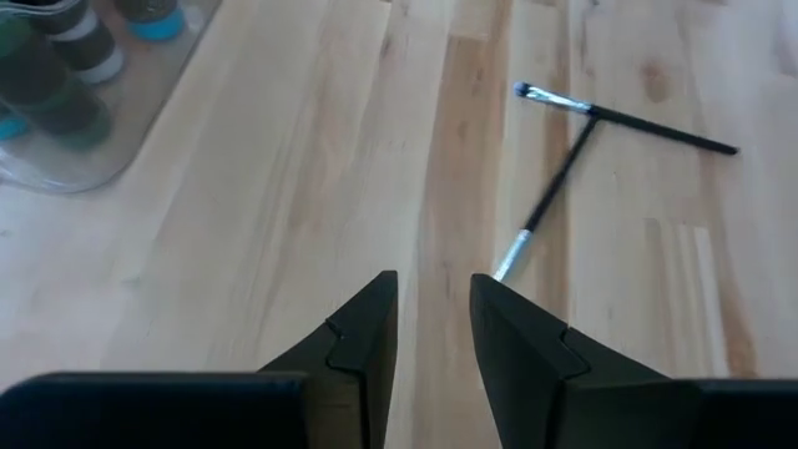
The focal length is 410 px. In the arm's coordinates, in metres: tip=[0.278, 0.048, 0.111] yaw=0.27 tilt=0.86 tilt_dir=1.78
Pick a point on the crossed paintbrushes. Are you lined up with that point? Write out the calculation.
Crossed paintbrushes: pixel (586, 137)
Where the gripper would land if it went straight down: (408, 368)
Error right in the picture: about 0.115 m
Error up in the picture: about 0.141 m
Picture right, in the arm's axes = (cos(yaw), sin(yaw)) = (cos(0.27), sin(0.27)) = (0.964, 0.267)
Picture up, in the arm's axes = (-sin(yaw), cos(yaw)) = (-0.267, 0.964)
Move = error right * picture right + error up * picture up = 0.115 * (0.964, 0.267) + 0.141 * (-0.267, 0.964) = (0.073, 0.167) m
New position = tip + move = (0.278, 0.048) + (0.073, 0.167) = (0.351, 0.215) m
Length of the move = sqrt(0.073^2 + 0.167^2) = 0.182 m
Lined up (within 0.02 m)? 0.182 >= 0.02, so no
